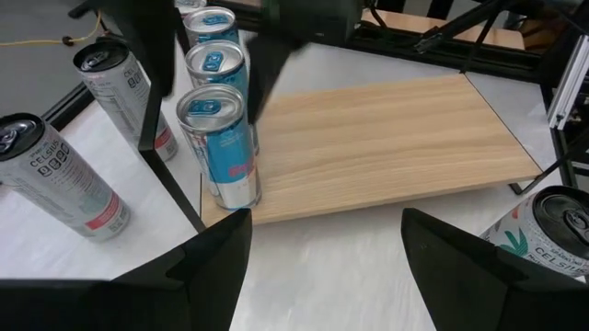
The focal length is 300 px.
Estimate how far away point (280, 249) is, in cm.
34.8
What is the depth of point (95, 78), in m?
0.297
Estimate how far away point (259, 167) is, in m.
0.354
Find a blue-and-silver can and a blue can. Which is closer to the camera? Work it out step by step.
Blue-and-silver can: at (215, 59), depth ≈ 26.4 cm
Blue can: at (209, 23), depth ≈ 29.6 cm
Comparison: 26.4 < 29.6
Closer to the camera: blue-and-silver can
